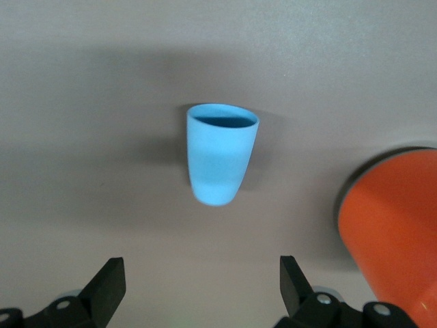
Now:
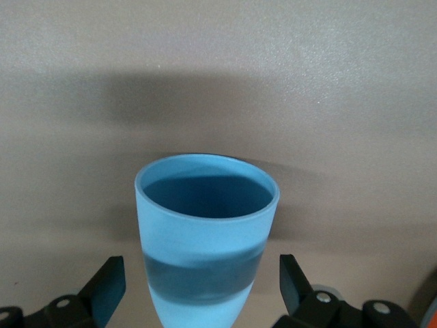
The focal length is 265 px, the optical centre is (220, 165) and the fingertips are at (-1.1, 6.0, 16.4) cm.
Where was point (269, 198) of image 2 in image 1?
[253, 123]
